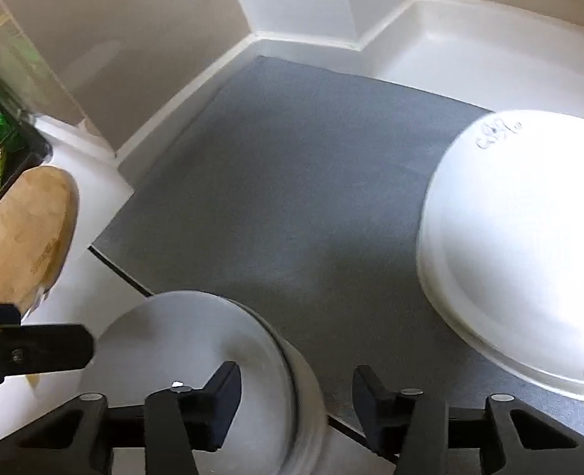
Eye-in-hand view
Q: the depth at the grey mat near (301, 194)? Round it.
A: around 0.34 m
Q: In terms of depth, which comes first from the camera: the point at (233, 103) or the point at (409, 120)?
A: the point at (409, 120)
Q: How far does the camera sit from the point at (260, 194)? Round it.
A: around 0.36 m
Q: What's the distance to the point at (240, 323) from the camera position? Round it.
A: around 0.16 m
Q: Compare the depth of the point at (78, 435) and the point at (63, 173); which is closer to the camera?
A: the point at (78, 435)
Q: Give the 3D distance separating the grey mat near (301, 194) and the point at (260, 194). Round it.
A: around 0.04 m
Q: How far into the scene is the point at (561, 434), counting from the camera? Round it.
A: around 0.06 m
